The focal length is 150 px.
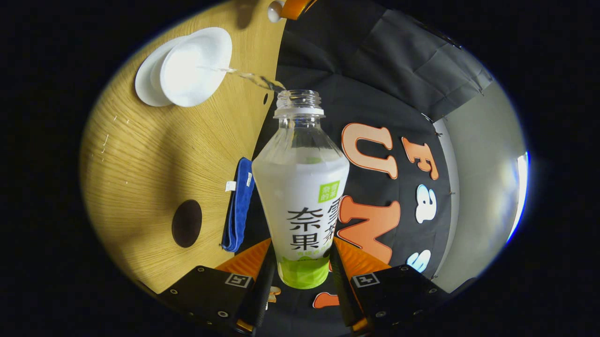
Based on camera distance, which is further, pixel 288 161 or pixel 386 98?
pixel 386 98

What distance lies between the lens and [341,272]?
0.077m

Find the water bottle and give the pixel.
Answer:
(303, 196)

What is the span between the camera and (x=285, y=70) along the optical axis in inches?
23.46

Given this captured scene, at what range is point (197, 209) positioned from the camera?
0.717 feet

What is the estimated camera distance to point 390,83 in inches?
26.35

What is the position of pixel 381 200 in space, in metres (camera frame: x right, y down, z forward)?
(0.325, 0.129, 0.541)

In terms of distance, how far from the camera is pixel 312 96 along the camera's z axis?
0.075 meters

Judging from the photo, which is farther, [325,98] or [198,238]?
[325,98]

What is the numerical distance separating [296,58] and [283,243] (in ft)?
2.798

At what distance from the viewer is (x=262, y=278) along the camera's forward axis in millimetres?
70

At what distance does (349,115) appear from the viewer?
0.635m

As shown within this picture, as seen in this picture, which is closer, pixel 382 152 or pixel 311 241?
pixel 311 241

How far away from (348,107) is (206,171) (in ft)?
2.236

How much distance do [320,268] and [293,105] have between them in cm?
14.9

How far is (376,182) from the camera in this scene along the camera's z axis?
56.3cm

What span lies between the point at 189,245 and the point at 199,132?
227 mm

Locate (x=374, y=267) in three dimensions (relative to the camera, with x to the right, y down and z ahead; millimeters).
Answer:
(51, 75, 75)
